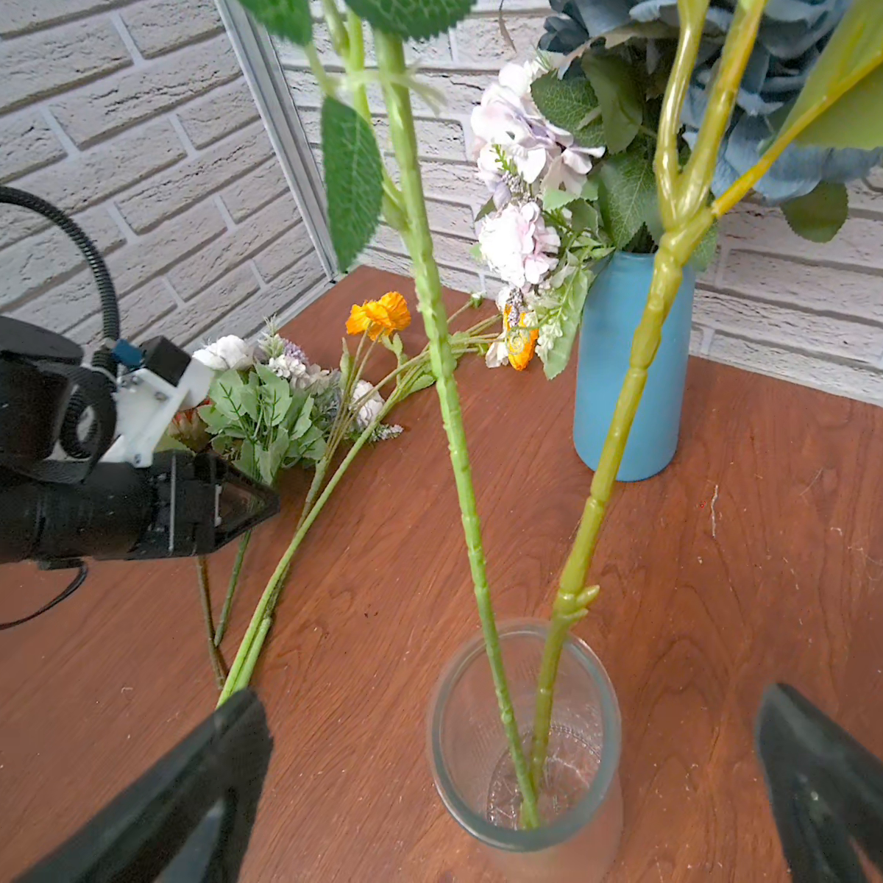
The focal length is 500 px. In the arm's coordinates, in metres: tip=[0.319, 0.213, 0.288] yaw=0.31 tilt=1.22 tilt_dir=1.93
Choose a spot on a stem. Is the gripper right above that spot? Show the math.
Stem: pixel (227, 605)
Where the gripper would land: (573, 856)
Offset right in the picture: about -0.284 m
Offset up in the picture: about 0.166 m
Picture right, in the arm's axes = (cos(yaw), sin(yaw)) = (cos(0.31), sin(0.31)) = (0.952, 0.305)
Picture up, in the arm's axes = (-sin(yaw), cos(yaw)) = (-0.305, 0.952)
Move = offset right * picture right + offset up * picture up = -0.284 * (0.952, 0.305) + 0.166 * (-0.305, 0.952) = (-0.321, 0.071) m
Target = tip + move = (0.319, 0.213) + (-0.321, 0.071) = (-0.002, 0.284) m
Length of the move = sqrt((-0.321)^2 + 0.071^2) = 0.329 m
Lined up (within 0.02 m)? 0.329 >= 0.02, so no
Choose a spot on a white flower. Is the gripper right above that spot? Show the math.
White flower: pixel (517, 240)
Where the gripper would land: (573, 856)
Offset right in the picture: about 0.004 m
Offset up in the picture: about 0.217 m
Picture right, in the arm's axes = (cos(yaw), sin(yaw)) = (cos(0.31), sin(0.31)) = (0.952, 0.305)
Picture up, in the arm's axes = (-sin(yaw), cos(yaw)) = (-0.305, 0.952)
Move = offset right * picture right + offset up * picture up = 0.004 * (0.952, 0.305) + 0.217 * (-0.305, 0.952) = (-0.062, 0.208) m
Target = tip + move = (0.319, 0.213) + (-0.062, 0.208) = (0.257, 0.421) m
Length of the move = sqrt((-0.062)^2 + 0.208^2) = 0.217 m
Lined up (within 0.02 m)? 0.217 >= 0.02, so no
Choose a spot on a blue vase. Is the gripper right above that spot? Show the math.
Blue vase: pixel (615, 302)
Where the gripper would land: (573, 856)
Offset right in the picture: about 0.063 m
Offset up in the picture: about 0.264 m
Picture right, in the arm's axes = (cos(yaw), sin(yaw)) = (cos(0.31), sin(0.31)) = (0.952, 0.305)
Picture up, in the arm's axes = (-sin(yaw), cos(yaw)) = (-0.305, 0.952)
Move = offset right * picture right + offset up * picture up = 0.063 * (0.952, 0.305) + 0.264 * (-0.305, 0.952) = (-0.021, 0.271) m
Target = tip + move = (0.319, 0.213) + (-0.021, 0.271) = (0.298, 0.484) m
Length of the move = sqrt((-0.021)^2 + 0.271^2) = 0.272 m
Lined up (within 0.02 m)? 0.272 >= 0.02, so no
